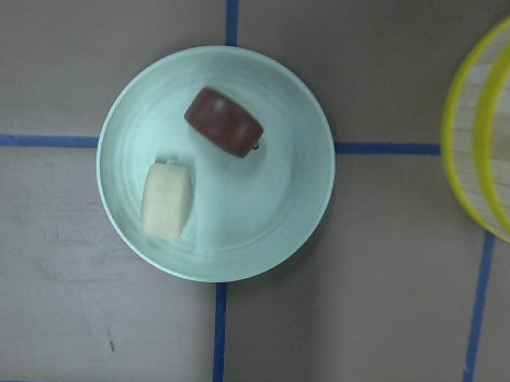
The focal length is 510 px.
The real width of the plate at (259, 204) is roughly 18.3 cm.
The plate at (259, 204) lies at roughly 41.2 cm from the camera.
